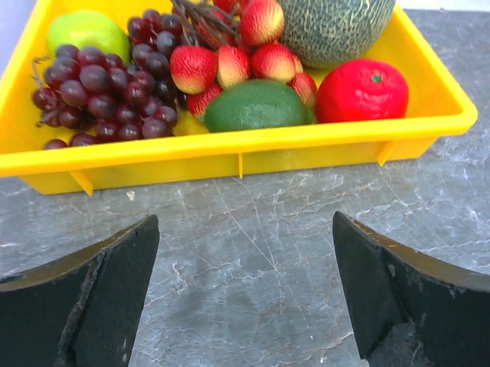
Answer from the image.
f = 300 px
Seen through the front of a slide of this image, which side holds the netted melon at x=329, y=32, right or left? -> Right
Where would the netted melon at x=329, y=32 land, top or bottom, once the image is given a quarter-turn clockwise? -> Bottom
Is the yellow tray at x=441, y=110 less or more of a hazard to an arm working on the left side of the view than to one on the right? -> Less
